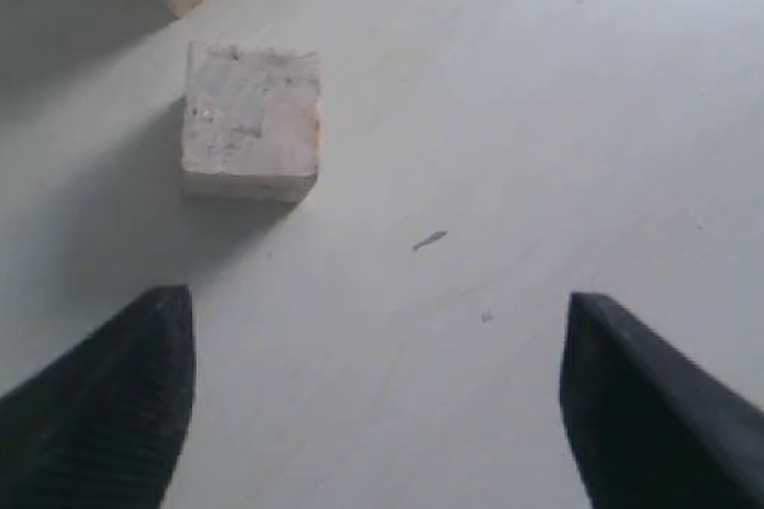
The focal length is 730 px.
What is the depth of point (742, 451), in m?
0.07
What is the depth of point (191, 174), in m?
0.21
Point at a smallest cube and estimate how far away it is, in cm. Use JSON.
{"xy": [252, 113], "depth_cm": 21.1}
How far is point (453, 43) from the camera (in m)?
0.28
